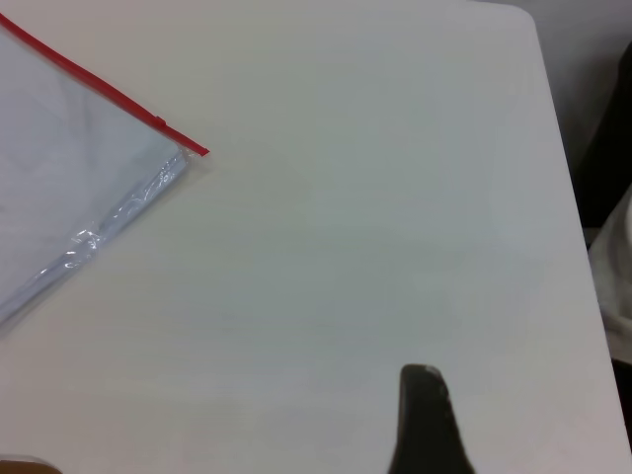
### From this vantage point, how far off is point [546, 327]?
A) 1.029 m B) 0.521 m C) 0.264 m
B

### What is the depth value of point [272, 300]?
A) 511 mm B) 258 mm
A

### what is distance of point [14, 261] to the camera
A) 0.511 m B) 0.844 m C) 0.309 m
A

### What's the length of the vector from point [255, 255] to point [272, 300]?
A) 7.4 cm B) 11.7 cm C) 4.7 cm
C

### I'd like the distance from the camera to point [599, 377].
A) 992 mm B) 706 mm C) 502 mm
C

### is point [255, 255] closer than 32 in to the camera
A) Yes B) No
A

